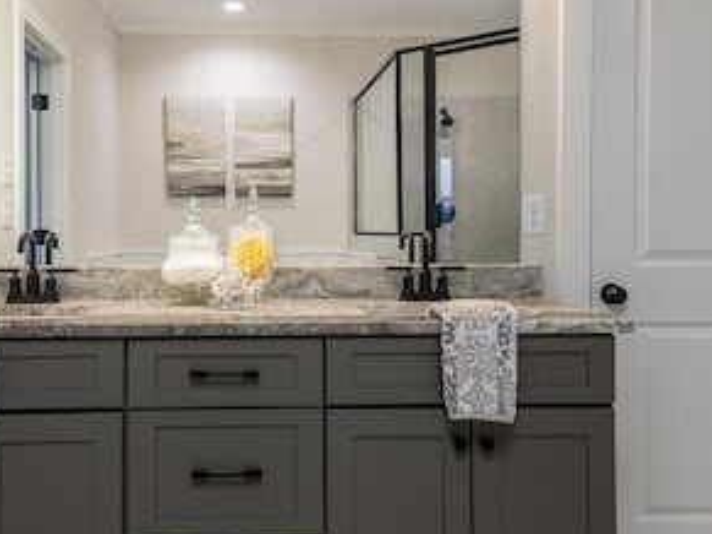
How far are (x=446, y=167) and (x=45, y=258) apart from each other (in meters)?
1.21

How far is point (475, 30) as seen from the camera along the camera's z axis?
257 cm

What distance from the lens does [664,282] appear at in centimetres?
266

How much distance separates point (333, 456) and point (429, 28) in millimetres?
1315

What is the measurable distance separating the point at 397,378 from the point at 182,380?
19.3 inches

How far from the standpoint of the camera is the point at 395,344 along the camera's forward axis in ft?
6.49

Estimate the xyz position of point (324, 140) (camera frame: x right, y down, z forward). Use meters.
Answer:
(-0.10, -0.37, 2.53)

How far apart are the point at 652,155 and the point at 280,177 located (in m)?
1.11

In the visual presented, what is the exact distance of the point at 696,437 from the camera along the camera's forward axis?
2.68 m

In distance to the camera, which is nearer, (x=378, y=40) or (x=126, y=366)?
(x=126, y=366)

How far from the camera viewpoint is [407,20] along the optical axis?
2553 millimetres

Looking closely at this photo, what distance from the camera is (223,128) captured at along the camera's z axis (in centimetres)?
251

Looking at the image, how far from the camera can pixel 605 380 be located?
6.65ft

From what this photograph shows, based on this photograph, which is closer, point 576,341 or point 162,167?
point 576,341

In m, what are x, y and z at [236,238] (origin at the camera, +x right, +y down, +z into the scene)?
(-0.35, -0.08, 2.44)

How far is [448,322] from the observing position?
6.41ft

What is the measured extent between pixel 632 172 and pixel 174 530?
167 cm

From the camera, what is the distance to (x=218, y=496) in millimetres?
1942

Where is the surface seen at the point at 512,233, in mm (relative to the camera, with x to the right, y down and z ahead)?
(460, -100, 2602)

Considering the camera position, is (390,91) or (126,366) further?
(390,91)

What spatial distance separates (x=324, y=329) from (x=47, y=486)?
714 millimetres
